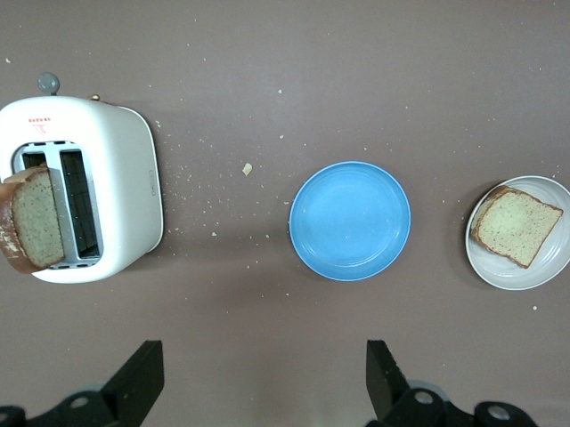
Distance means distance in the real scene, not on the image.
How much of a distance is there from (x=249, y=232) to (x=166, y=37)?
0.33 metres

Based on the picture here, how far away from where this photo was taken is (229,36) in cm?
52.5

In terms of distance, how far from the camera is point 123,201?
1.383 feet

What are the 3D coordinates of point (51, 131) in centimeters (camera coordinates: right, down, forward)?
(-26.6, -9.7, 38.5)

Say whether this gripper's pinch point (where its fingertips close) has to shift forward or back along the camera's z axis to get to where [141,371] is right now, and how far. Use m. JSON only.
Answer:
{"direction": "back", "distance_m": 0.036}

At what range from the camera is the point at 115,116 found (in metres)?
0.43

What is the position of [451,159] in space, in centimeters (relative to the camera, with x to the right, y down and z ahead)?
(27.4, -9.7, 57.4)

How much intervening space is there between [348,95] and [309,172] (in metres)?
0.14

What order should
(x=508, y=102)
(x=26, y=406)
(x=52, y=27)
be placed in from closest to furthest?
1. (x=52, y=27)
2. (x=508, y=102)
3. (x=26, y=406)

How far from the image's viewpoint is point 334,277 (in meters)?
0.58

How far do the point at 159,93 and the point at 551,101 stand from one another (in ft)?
2.08

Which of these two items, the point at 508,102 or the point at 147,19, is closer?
the point at 147,19

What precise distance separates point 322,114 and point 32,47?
452 millimetres

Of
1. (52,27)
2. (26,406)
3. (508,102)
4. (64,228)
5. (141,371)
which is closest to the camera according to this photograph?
(141,371)

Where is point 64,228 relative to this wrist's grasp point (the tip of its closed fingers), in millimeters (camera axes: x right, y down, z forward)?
(-256, -50, 243)

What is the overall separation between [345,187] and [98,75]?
424 millimetres

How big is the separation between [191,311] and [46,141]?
346 mm

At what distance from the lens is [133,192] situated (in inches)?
17.57

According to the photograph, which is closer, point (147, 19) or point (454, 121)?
point (147, 19)

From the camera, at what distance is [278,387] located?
0.64 metres

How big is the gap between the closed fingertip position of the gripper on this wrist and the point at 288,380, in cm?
52.8

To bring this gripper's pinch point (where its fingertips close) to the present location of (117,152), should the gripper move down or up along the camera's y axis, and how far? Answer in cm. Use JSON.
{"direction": "up", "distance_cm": 14.1}

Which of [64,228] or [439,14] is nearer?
[64,228]

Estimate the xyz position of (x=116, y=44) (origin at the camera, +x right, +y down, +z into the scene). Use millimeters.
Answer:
(-261, -265, 521)

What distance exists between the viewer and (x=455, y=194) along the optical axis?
58.5cm

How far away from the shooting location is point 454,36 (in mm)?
538

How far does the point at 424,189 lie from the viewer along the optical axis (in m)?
0.58
